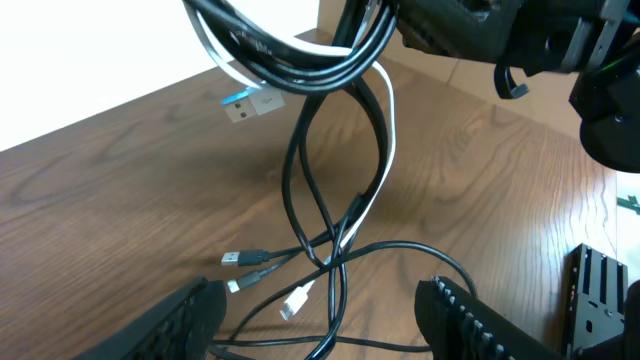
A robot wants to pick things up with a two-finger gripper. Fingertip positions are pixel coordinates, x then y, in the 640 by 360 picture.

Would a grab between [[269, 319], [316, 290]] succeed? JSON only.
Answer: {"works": false, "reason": "blocked"}

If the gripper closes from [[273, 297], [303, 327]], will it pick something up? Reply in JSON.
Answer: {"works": true}

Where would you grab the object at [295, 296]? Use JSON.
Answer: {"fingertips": [[280, 296], [302, 323]]}

